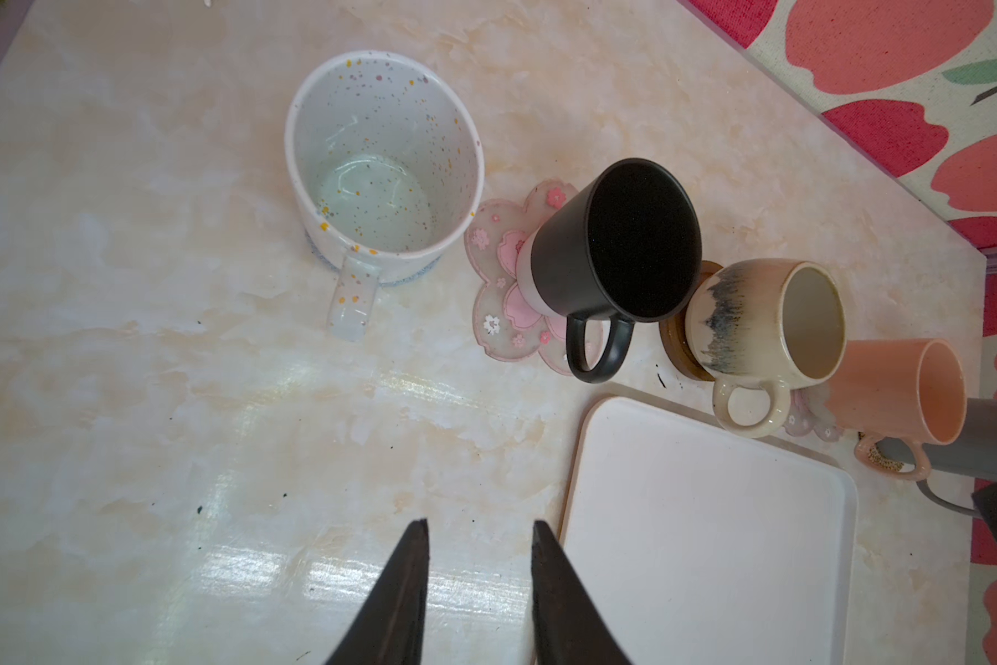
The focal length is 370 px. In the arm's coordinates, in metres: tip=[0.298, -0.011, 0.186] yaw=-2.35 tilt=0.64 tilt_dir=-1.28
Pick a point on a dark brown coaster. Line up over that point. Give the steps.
Dark brown coaster: at (679, 340)
Going straight down, the gripper lands at: (389, 427)
Error right in the image ≈ 0.261 m
Error up in the image ≈ 0.058 m
Image right, in the arm's axes = (cos(yaw), sin(yaw)) = (cos(-2.35), sin(-2.35)) = (-0.703, -0.711)
Image up, in the arm's axes = (-sin(yaw), cos(yaw)) = (0.711, -0.703)
Move = error right × image right + error up × image up = 0.261 × (-0.703, -0.711) + 0.058 × (0.711, -0.703) = (-0.142, -0.226) m
Goal = tip + move = (0.298, -0.011) + (-0.142, -0.226) = (0.156, -0.237) m
Distance to move = √((-0.142)² + (-0.226)²) = 0.267 m
Already lined up (within 0.02 m)? 0.267 ≥ 0.02, so no
